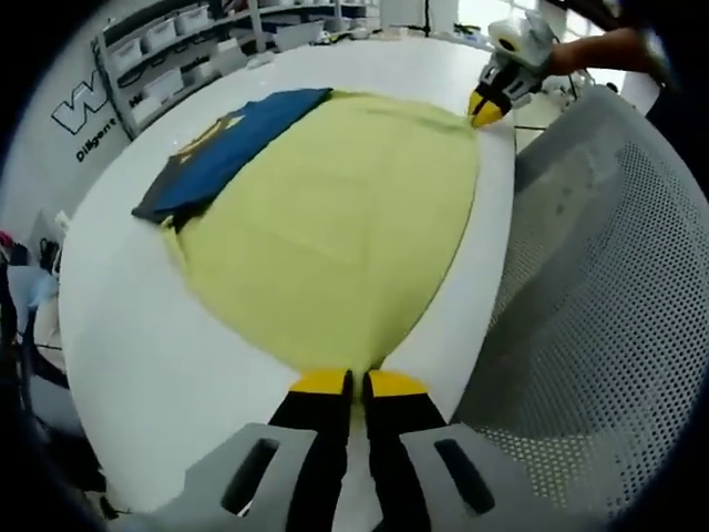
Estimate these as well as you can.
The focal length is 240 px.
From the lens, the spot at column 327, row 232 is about 6.8 inches away.
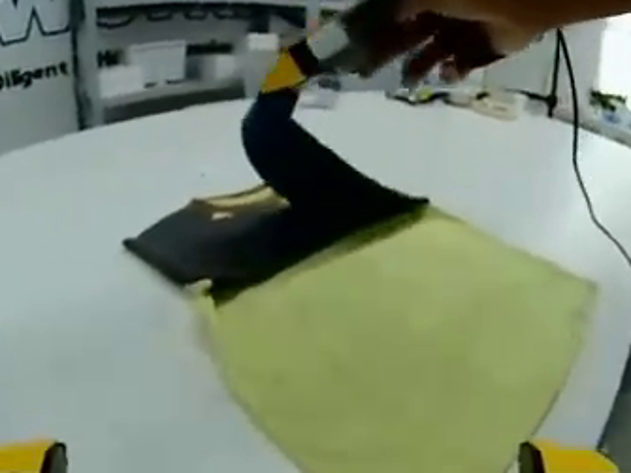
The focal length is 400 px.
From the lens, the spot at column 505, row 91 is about 72.9 inches away.
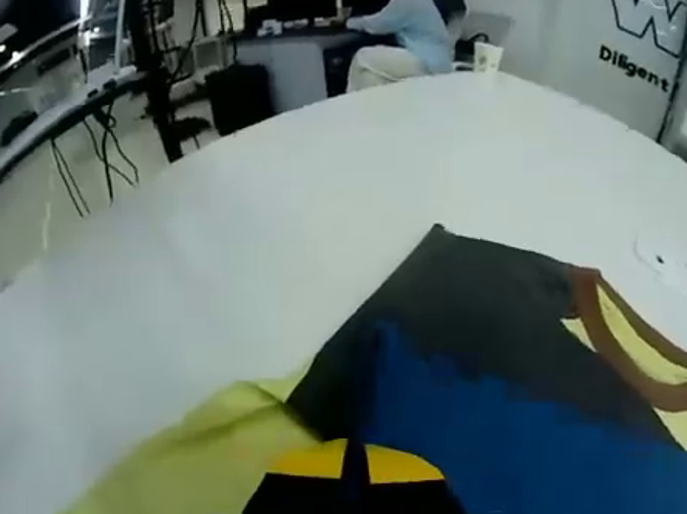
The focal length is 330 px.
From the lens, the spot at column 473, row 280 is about 7.2 inches away.
